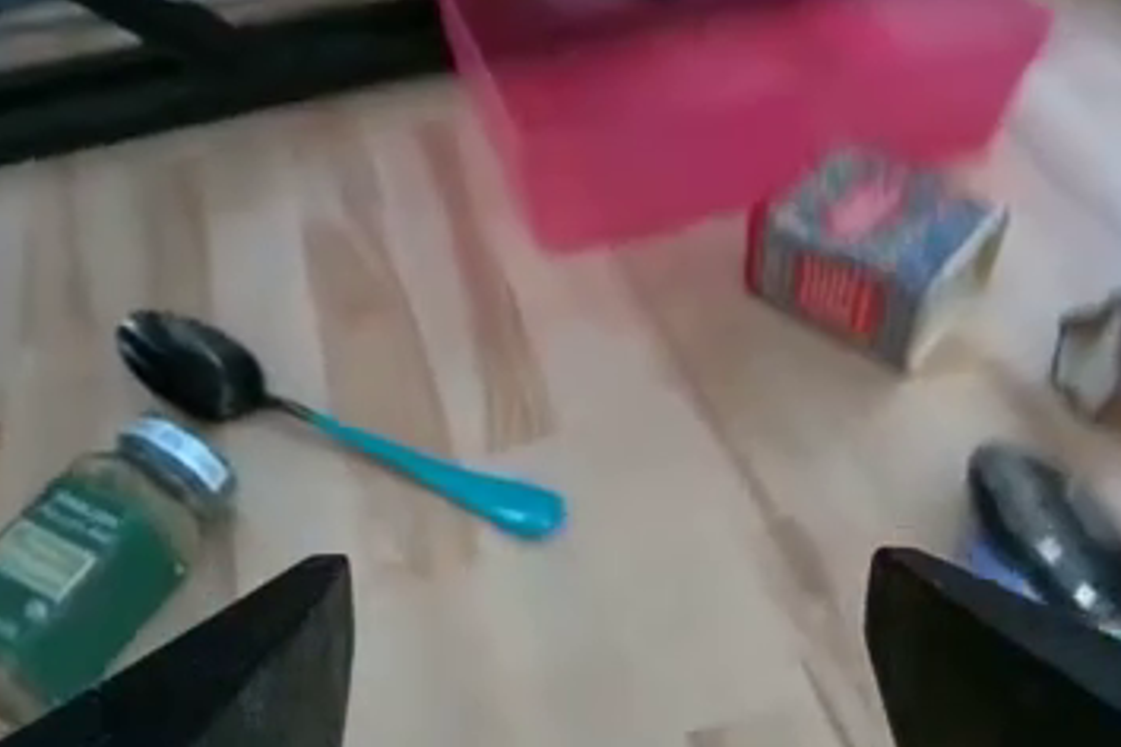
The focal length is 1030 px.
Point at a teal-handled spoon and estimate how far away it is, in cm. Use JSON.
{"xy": [334, 438], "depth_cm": 40.6}
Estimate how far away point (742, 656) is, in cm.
33.4
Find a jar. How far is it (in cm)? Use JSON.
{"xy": [49, 555], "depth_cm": 32.4}
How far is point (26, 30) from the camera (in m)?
0.630
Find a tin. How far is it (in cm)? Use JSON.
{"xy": [875, 248], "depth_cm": 39.2}
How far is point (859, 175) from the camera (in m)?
0.420
